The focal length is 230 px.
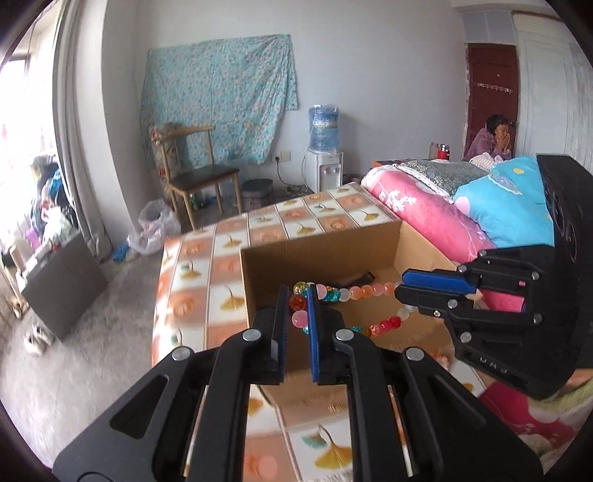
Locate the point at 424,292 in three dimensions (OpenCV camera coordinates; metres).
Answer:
(0.086, 0.038, 0.136)

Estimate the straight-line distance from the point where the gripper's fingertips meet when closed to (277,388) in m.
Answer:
0.13

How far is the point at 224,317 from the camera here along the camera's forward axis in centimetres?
36.2

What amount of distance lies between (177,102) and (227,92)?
43.1 cm

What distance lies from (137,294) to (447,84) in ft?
11.72

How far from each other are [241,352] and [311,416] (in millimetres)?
244

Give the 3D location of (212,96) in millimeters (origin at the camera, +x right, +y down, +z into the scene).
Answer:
(-697, -1140, 1510)

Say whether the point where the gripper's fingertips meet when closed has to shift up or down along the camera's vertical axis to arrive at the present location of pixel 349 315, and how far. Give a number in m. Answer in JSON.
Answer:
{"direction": "down", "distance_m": 0.095}

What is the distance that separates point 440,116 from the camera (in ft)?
6.87

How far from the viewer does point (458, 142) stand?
233.3 centimetres

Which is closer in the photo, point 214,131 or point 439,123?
point 214,131

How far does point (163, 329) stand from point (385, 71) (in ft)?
8.29

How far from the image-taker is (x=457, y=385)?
1.84 inches

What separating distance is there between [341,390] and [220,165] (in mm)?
1499

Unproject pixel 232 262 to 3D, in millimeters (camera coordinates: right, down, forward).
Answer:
(-147, 57, 492)

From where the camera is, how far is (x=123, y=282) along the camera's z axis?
1059 mm

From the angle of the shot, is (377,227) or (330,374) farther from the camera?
(377,227)

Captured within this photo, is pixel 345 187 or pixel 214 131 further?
pixel 214 131

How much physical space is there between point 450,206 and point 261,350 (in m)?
0.73

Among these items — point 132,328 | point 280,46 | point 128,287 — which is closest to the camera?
point 132,328

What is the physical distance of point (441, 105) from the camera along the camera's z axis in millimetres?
2007

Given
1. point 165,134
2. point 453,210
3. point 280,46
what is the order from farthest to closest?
1. point 280,46
2. point 165,134
3. point 453,210

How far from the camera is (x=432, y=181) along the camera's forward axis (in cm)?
71.5

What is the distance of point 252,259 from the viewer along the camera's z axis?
356mm

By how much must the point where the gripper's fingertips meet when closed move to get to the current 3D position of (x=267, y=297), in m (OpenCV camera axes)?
(-0.056, 0.074, 0.266)

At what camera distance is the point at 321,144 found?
1.80 m

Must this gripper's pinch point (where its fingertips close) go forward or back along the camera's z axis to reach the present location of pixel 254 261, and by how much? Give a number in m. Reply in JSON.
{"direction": "forward", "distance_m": 0.228}
